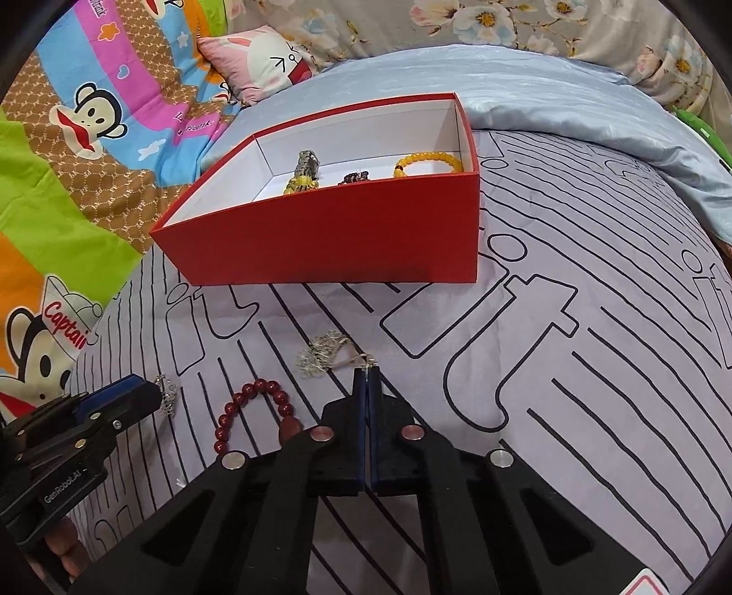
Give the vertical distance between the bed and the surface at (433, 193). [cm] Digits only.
5.8
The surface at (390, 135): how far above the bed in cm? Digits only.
2.1
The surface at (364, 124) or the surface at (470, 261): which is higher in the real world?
surface at (364, 124)
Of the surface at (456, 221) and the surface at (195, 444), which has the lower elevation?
surface at (195, 444)
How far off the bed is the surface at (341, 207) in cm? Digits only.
5.5
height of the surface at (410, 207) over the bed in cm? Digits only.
5.2
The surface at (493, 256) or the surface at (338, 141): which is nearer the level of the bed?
surface at (493, 256)
